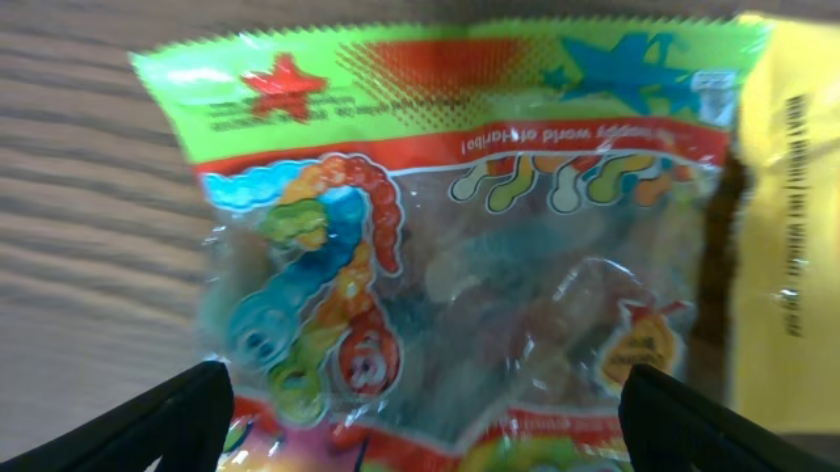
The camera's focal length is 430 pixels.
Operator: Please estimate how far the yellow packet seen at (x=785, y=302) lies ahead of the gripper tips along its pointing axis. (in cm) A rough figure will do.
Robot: 2 centimetres more.
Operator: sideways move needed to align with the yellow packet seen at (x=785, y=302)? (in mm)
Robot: I'd say 92 millimetres right.
